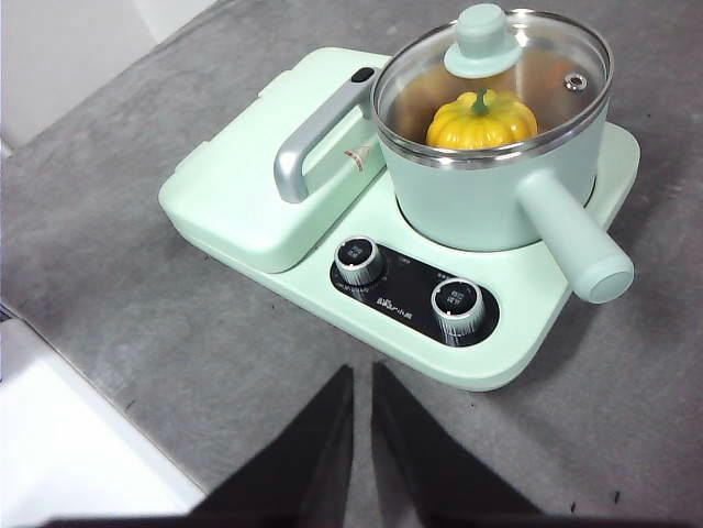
Depth to the grey felt-like tabletop seen at (166, 331), please. Measure in inches.
18.3
Checking: how far is point (479, 440) from my camera right now (inches)?
13.1
How far off is point (114, 141) from whoever took this picture (inches)?
28.1
Compare the depth of point (476, 154) and point (311, 493); which is closer to the camera?
point (311, 493)
Can you tell me which is farther away, point (4, 342) or point (508, 479)?
point (4, 342)
Give the depth of point (270, 392) relative to the camera. Measure in inches.
15.6
Estimate how far point (508, 479) lies from the grey felt-like tabletop seen at (166, 331) in the physical scene. Measure in inches.
12.6
